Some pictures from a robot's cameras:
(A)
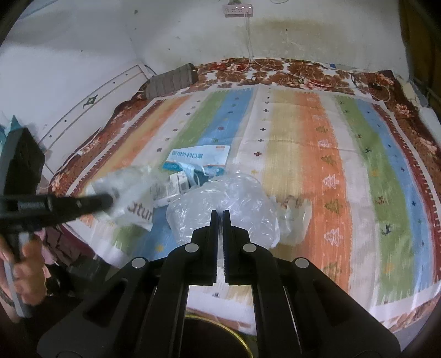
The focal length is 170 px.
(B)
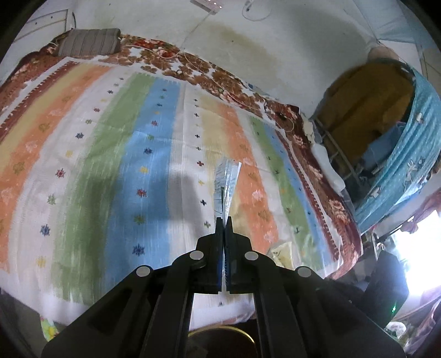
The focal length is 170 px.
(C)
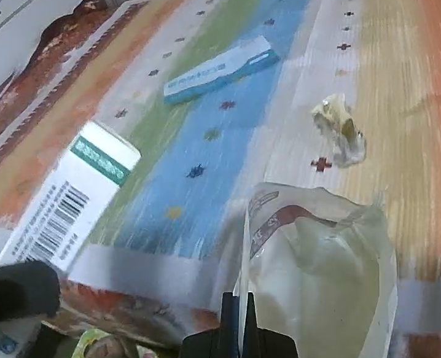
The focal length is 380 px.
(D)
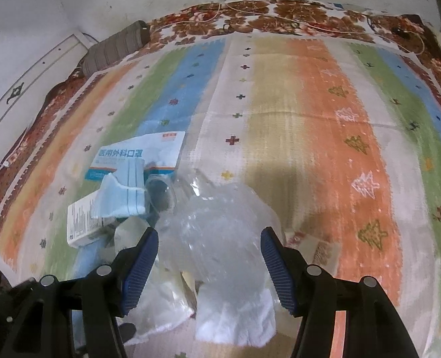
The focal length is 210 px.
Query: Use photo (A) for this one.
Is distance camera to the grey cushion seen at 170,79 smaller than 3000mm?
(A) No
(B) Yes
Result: (B)
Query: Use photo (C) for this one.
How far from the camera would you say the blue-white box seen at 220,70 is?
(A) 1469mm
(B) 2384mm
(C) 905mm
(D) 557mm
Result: (D)
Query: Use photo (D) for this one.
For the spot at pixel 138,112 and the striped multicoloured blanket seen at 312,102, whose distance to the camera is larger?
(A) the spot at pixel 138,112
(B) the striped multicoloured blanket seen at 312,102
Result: (A)
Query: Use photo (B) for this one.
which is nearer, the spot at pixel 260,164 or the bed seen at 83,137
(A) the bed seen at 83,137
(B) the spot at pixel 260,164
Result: (A)
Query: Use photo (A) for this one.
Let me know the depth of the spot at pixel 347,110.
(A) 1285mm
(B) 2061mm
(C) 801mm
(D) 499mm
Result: (D)
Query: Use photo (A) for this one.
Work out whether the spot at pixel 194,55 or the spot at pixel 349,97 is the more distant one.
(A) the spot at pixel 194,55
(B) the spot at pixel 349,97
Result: (A)
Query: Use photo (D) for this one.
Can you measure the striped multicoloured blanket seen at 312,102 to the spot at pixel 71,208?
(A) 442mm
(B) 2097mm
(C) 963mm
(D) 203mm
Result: (A)
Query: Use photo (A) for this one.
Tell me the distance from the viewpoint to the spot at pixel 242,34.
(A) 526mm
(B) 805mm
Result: (B)
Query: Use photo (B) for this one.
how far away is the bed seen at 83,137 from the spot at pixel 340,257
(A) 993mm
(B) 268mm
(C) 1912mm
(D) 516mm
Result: (A)
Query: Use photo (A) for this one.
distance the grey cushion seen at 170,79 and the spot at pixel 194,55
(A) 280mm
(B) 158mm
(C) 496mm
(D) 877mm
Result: (A)
